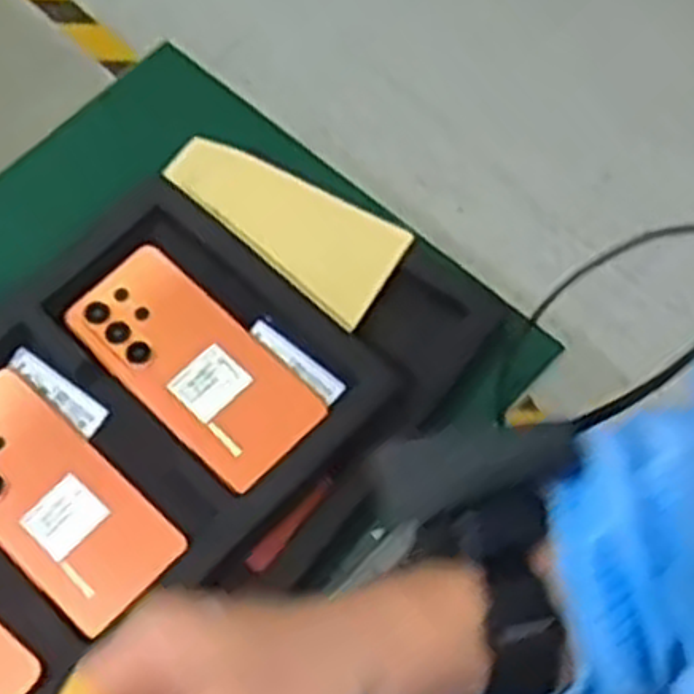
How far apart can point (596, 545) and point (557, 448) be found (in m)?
0.03

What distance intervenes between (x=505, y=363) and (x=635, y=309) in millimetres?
617

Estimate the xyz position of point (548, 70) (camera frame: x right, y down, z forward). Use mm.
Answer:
(263, -361, 1464)

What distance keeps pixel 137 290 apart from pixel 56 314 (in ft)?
0.17

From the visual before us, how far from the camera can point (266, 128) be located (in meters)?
0.83

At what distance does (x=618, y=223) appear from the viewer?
1391 millimetres

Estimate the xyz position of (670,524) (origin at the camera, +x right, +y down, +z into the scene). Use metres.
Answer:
(0.103, 0.056, 0.357)

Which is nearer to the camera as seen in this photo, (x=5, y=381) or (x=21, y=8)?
(x=5, y=381)

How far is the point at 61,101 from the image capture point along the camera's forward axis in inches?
58.77

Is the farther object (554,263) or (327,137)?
(327,137)

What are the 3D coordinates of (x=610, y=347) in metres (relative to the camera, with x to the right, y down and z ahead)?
(0.311, 0.001, 1.325)

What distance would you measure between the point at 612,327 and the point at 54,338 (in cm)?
81.5

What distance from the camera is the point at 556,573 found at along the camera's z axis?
1.202ft

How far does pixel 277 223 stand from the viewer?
2.483ft

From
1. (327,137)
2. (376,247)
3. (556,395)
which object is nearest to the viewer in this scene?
(376,247)

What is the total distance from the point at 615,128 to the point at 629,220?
0.585 ft

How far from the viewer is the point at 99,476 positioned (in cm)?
66.1

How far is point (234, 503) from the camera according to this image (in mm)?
651

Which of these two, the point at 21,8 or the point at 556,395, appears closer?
the point at 556,395

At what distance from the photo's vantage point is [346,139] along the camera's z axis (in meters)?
1.50

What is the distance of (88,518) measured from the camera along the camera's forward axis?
2.129ft

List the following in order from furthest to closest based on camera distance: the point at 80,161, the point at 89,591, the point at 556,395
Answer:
1. the point at 556,395
2. the point at 80,161
3. the point at 89,591

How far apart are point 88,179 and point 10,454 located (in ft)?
0.87
